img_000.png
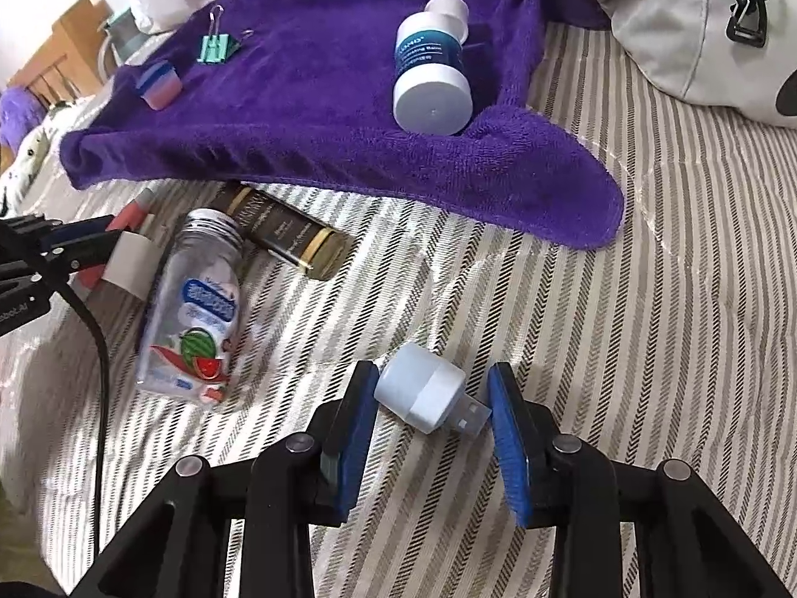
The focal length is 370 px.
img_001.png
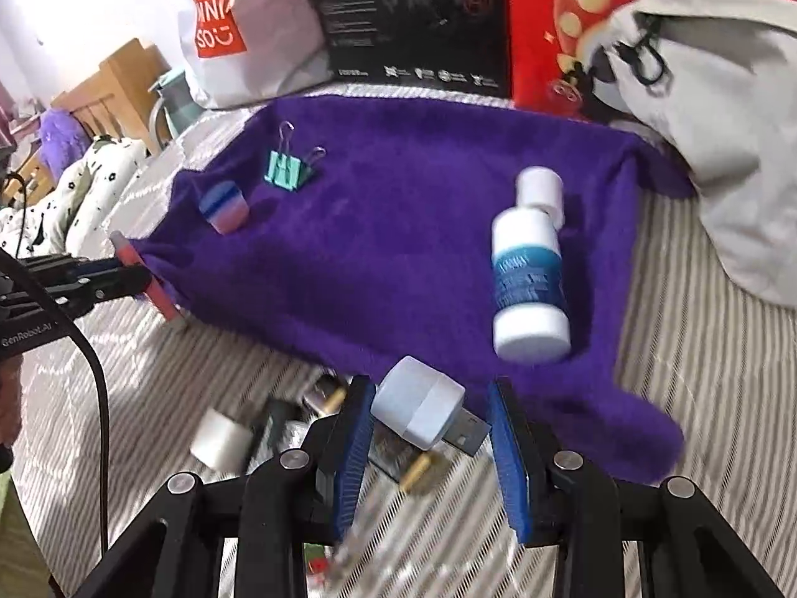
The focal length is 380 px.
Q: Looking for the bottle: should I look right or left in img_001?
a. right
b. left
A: a
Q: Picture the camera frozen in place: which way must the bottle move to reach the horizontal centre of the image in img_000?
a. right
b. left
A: a
